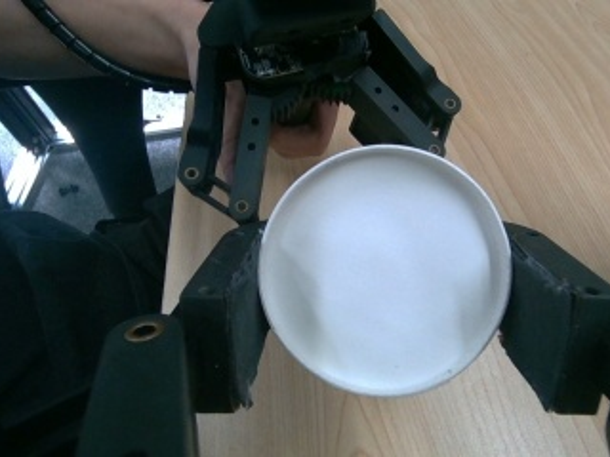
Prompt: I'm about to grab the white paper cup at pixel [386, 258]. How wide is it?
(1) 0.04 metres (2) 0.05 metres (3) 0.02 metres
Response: (2)

